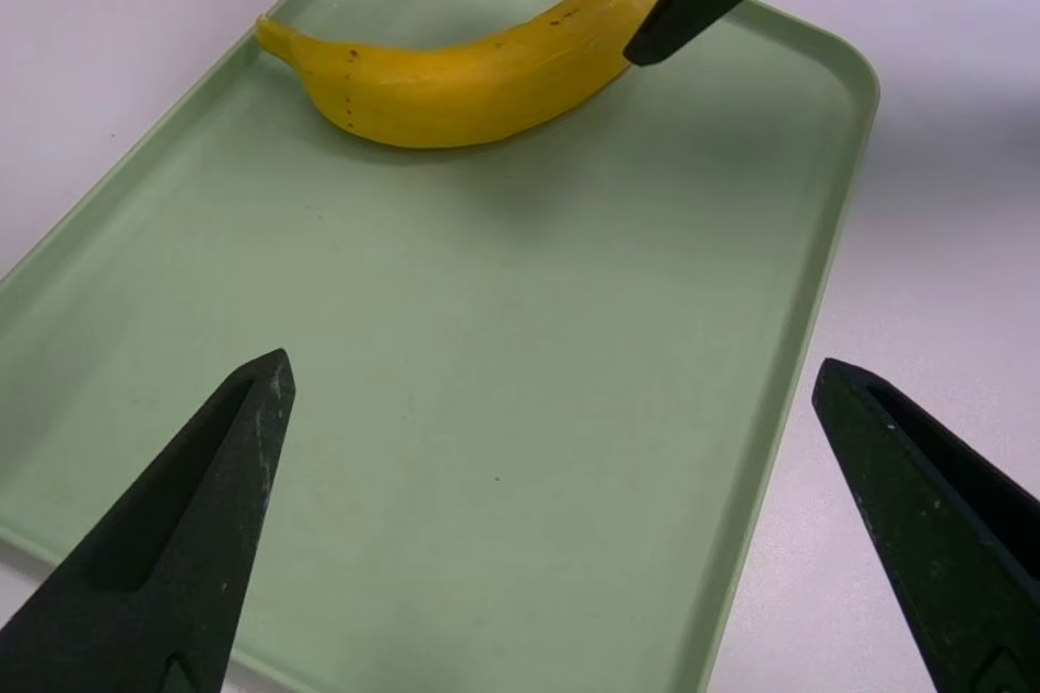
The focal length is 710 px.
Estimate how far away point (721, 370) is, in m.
0.278
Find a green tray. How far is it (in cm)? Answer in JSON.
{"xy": [534, 298], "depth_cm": 28.1}
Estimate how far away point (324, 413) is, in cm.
25.0
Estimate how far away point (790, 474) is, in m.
0.265
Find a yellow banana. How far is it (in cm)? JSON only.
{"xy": [452, 96], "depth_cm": 28.0}
